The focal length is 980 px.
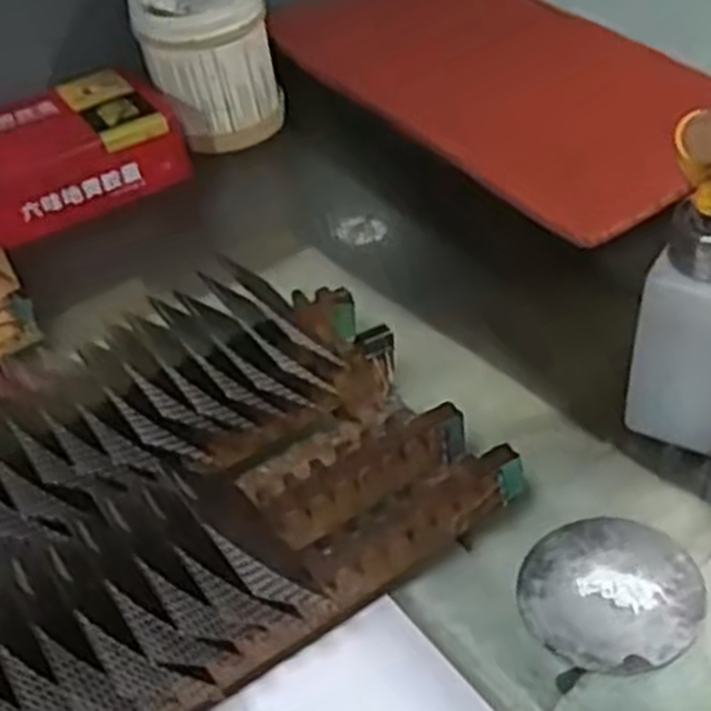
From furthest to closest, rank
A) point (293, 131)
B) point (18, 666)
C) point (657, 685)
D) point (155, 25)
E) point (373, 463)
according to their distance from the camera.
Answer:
point (293, 131) > point (155, 25) > point (373, 463) > point (657, 685) > point (18, 666)

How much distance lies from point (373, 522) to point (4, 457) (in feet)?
0.526

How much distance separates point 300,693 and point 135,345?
0.594 feet

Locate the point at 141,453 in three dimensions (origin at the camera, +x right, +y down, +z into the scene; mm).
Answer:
(-92, 43, 435)

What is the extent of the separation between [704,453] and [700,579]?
7.6 centimetres

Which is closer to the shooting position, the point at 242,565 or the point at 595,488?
the point at 242,565

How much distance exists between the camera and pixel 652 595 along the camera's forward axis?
433 mm

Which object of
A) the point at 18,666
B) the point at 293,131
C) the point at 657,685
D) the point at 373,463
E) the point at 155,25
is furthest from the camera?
the point at 293,131

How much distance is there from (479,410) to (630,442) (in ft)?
0.300

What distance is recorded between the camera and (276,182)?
2.821 feet

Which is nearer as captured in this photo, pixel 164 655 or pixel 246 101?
pixel 164 655

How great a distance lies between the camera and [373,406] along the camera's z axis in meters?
0.524

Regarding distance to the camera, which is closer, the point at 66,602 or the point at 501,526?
the point at 66,602

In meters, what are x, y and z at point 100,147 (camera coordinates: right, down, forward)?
(-0.177, -0.144, 0.734)

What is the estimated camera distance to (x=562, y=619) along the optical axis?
431 mm

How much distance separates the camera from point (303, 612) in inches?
15.43

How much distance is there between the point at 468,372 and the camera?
584 millimetres

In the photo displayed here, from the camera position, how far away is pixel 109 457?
43.5 centimetres

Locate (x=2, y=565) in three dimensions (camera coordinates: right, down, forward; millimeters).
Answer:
(-138, 83, 395)

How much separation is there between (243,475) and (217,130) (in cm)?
36.6

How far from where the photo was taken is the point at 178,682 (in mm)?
367

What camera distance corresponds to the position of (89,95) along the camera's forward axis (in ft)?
2.530

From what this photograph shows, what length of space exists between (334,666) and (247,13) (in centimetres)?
50.9
